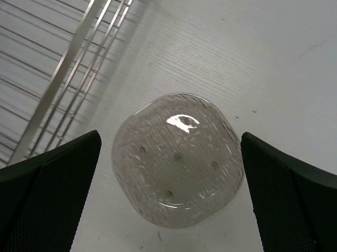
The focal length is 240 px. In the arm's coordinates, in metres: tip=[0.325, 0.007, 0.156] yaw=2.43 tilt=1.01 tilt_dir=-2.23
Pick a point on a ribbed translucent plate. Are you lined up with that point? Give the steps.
Ribbed translucent plate: at (177, 168)
Spot straight below the gripper: (185, 138)
Error right in the image: about -0.011 m
Error up in the image: about -0.037 m
Image right, in the arm's axes = (cos(yaw), sin(yaw)) = (cos(2.43), sin(2.43)) = (-0.757, 0.653)
Image up, in the arm's axes = (-sin(yaw), cos(yaw)) = (-0.653, -0.757)
Move = error right * image right + error up * image up = -0.011 * (-0.757, 0.653) + (-0.037) * (-0.653, -0.757) = (0.032, 0.021) m
Goal = tip + move = (0.325, 0.007) + (0.032, 0.021) = (0.357, 0.028) m
Length of the move = sqrt(0.032^2 + 0.021^2) = 0.038 m
Lined up (within 0.02 m)? 0.038 >= 0.02, so no
